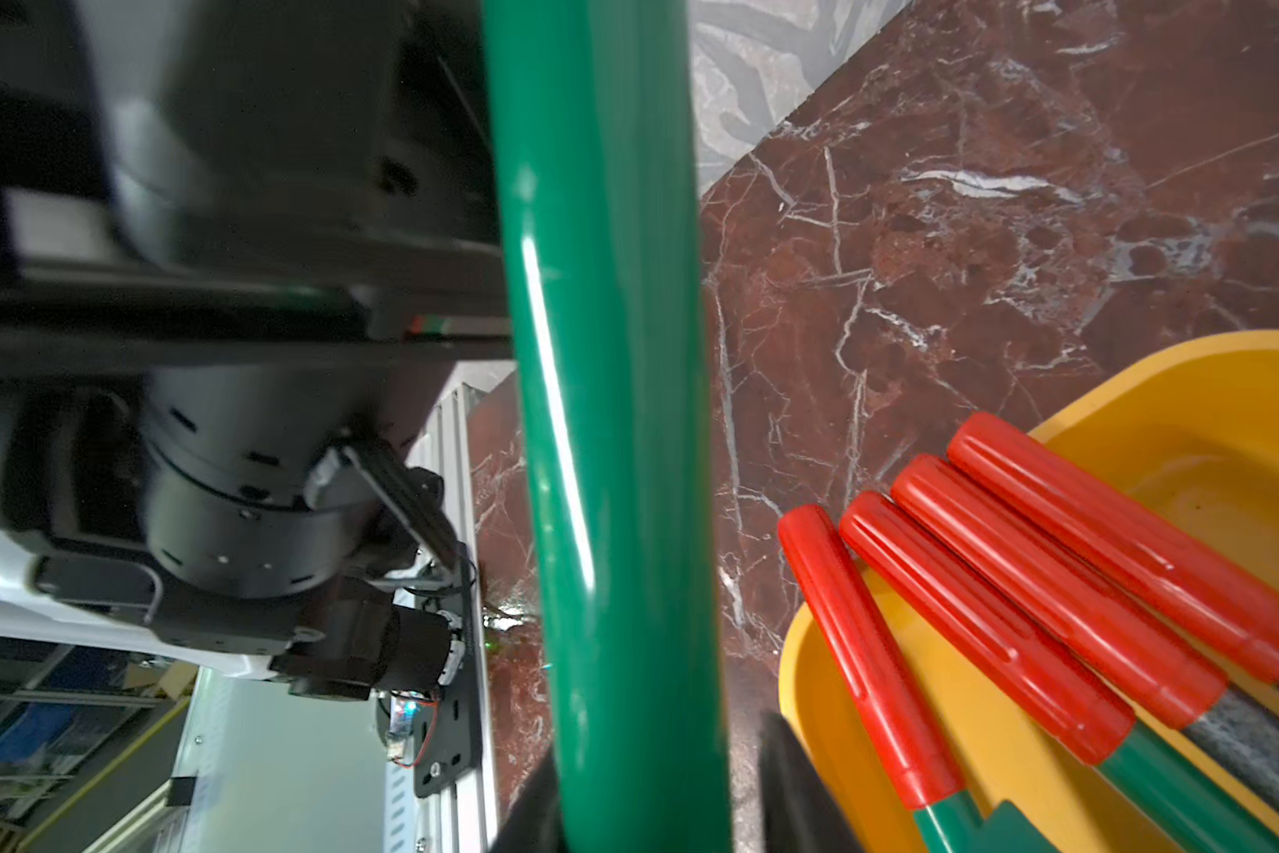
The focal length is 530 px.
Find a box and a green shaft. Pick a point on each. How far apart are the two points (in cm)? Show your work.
Box: at (1237, 385), depth ≈ 20.5 cm
Green shaft: at (603, 367), depth ≈ 5.3 cm
Difference in the image plane ≈ 22.8 cm
Depth difference = 20.5 - 5.3 = 15.2 cm
Total distance = √(difference in the image plane² + depth difference²) = √(22.8² + 15.2²) = 27.4 cm
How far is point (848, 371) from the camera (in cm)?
36.8
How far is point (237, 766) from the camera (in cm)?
61.1
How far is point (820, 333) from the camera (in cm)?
39.4
